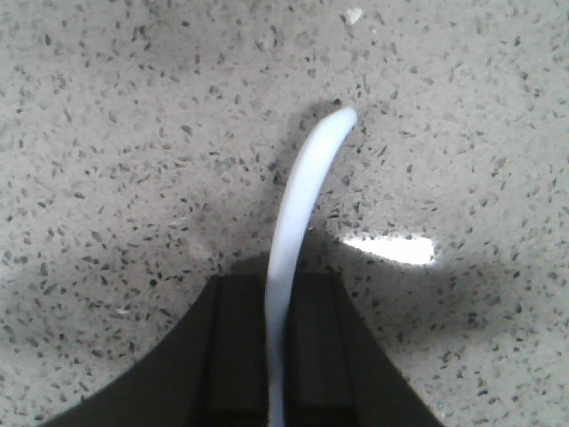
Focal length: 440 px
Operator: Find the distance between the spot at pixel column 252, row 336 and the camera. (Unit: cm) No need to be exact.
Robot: 9
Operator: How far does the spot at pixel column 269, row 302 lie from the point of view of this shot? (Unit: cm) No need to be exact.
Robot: 10
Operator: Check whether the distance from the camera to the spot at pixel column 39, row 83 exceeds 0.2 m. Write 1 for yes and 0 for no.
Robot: 0
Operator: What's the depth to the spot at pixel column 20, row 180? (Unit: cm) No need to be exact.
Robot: 13
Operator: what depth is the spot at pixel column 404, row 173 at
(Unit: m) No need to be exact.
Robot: 0.13
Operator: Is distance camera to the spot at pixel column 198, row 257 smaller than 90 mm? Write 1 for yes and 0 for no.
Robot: 0
